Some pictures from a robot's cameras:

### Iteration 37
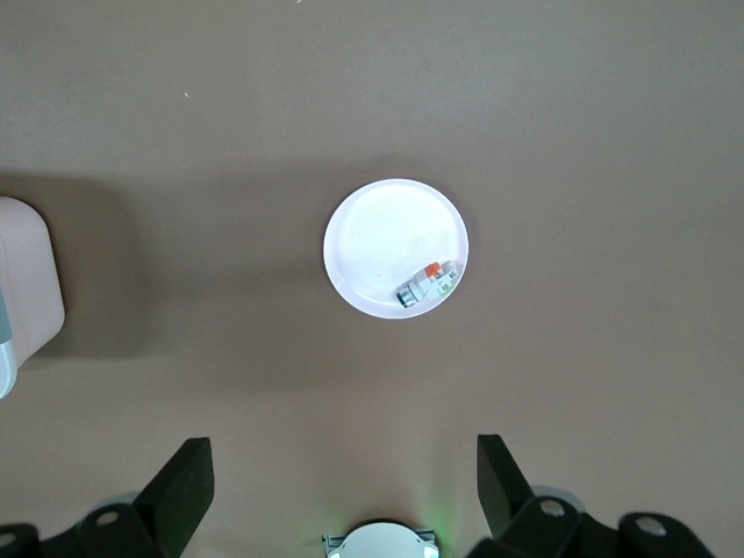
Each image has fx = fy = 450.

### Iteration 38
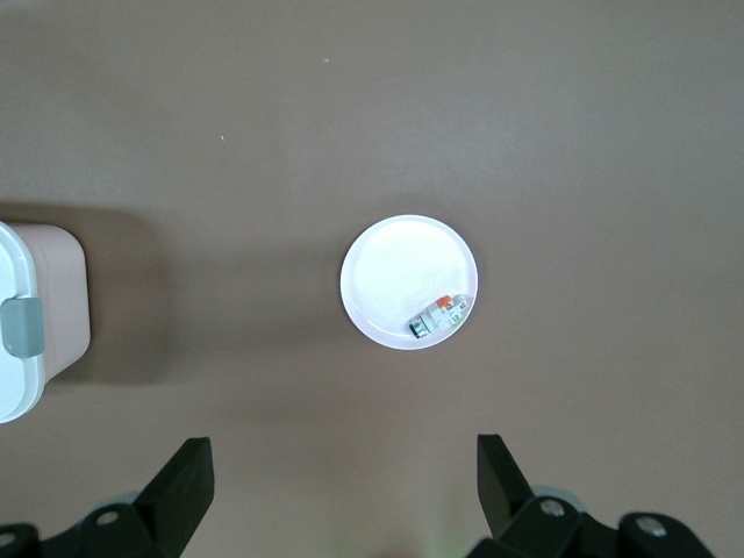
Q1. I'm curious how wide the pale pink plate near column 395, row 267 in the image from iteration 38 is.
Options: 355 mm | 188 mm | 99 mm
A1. 188 mm

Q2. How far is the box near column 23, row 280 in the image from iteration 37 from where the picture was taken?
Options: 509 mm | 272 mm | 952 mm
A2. 509 mm

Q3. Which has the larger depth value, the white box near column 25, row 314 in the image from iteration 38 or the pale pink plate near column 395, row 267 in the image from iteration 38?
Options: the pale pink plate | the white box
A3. the pale pink plate

